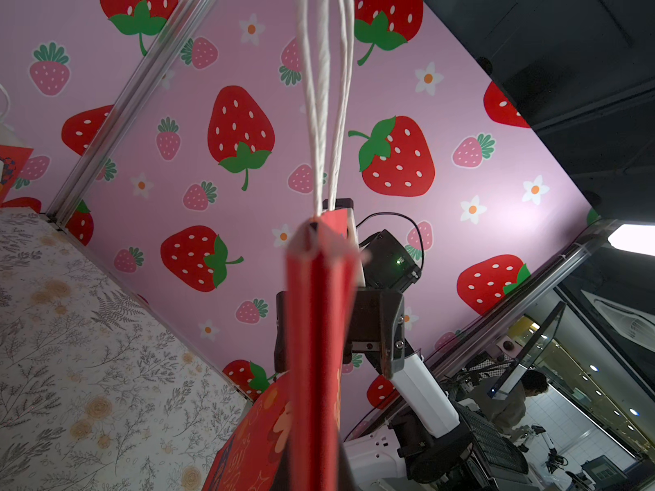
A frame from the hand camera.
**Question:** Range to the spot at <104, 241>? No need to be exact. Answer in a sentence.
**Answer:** The depth of the spot at <104, 241> is 73 centimeters.

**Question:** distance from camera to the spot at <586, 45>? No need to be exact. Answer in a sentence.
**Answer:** The estimated depth of the spot at <586, 45> from the camera is 185 centimeters.

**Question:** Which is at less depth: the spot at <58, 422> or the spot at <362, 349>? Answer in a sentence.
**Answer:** Of the spot at <58, 422> and the spot at <362, 349>, the shallower in depth is the spot at <362, 349>.

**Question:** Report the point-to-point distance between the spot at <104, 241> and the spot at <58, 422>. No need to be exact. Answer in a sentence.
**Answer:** In the real scene, the spot at <104, 241> and the spot at <58, 422> are separated by 47 centimeters, point to point.

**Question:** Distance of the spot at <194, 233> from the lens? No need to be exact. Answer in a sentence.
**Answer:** Measured from the camera, the spot at <194, 233> is 71 centimeters away.

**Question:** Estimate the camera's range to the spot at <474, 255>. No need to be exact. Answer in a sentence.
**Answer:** As far as I can tell, the spot at <474, 255> is 65 centimeters from the camera.

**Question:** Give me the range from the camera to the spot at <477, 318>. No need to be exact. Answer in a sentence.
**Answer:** As far as I can tell, the spot at <477, 318> is 68 centimeters from the camera.

